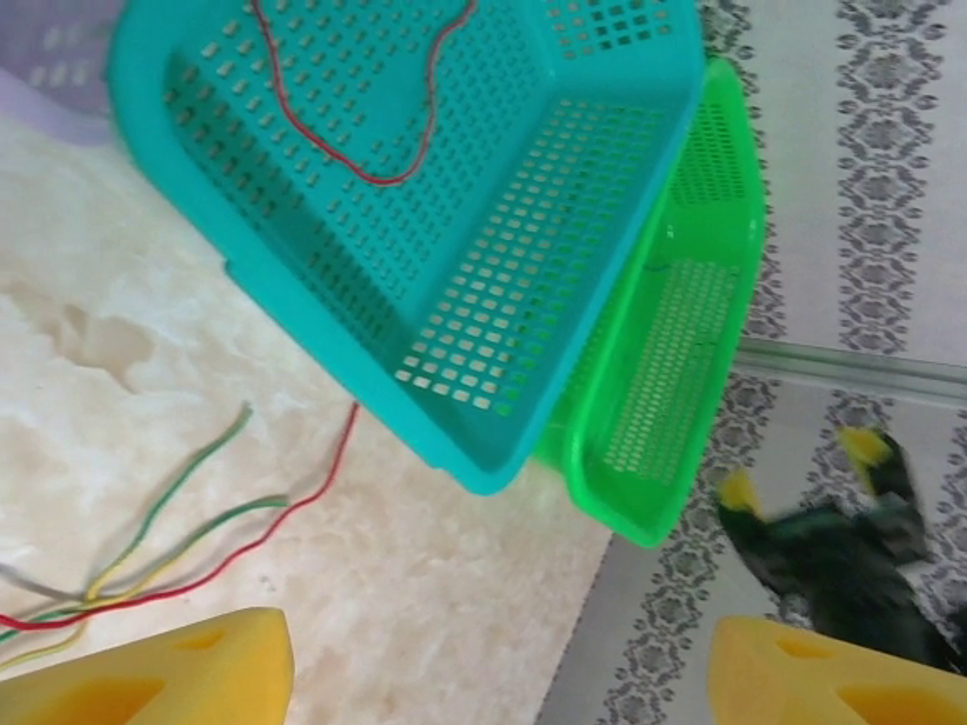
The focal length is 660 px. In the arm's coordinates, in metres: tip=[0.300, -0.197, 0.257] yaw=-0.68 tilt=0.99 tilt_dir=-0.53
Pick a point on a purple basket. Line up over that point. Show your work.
Purple basket: at (37, 49)
Going straight down, the gripper lands: left of the image
Gap right in the image ~ 0.058 m
Gap up in the image ~ 0.106 m
Image right, in the arm's axes = (cos(yaw), sin(yaw)) = (cos(-0.68), sin(-0.68)) = (0.778, -0.629)
Image up, in the arm's axes = (-sin(yaw), cos(yaw)) = (0.629, 0.778)
Move = gap right * image right + gap up * image up = 0.058 * (0.778, -0.629) + 0.106 * (0.629, 0.778) = (0.112, 0.046) m
Goal = tip + move = (0.300, -0.197) + (0.112, 0.046) = (0.412, -0.151) m
Length of the move = sqrt(0.112**2 + 0.046**2) = 0.121 m
Lined up to begin with (within 0.02 m)? 0.121 >= 0.02, so no
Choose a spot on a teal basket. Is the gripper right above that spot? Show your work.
Teal basket: at (449, 290)
Going straight down, the gripper lands: left of the image
Gap right in the image ~ 0.265 m
Gap up in the image ~ -0.005 m
Image right, in the arm's axes = (cos(yaw), sin(yaw)) = (cos(-0.68), sin(-0.68)) = (0.778, -0.629)
Image up, in the arm's axes = (-sin(yaw), cos(yaw)) = (0.629, 0.778)
Move = gap right * image right + gap up * image up = 0.265 * (0.778, -0.629) + (-0.005) * (0.629, 0.778) = (0.203, -0.171) m
Goal = tip + move = (0.300, -0.197) + (0.203, -0.171) = (0.503, -0.368) m
Length of the move = sqrt(0.203**2 + (-0.171)**2) = 0.265 m
Lined up (within 0.02 m)? 0.265 >= 0.02, so no
